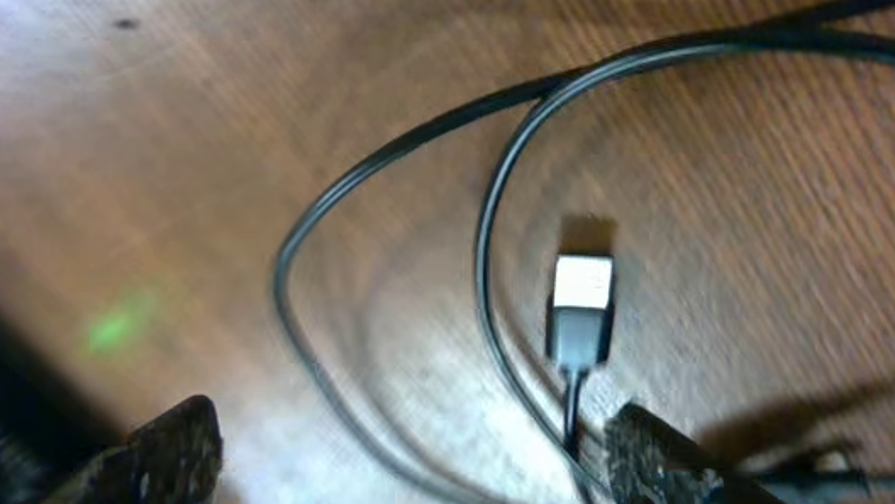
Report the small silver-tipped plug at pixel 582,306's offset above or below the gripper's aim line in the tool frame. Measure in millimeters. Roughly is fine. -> up by 5 mm
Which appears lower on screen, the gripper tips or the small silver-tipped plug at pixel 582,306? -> the gripper tips
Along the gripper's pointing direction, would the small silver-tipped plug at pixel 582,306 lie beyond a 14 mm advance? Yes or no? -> yes
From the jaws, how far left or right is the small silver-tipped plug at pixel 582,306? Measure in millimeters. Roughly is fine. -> right by 35 mm
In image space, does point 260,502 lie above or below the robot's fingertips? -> below
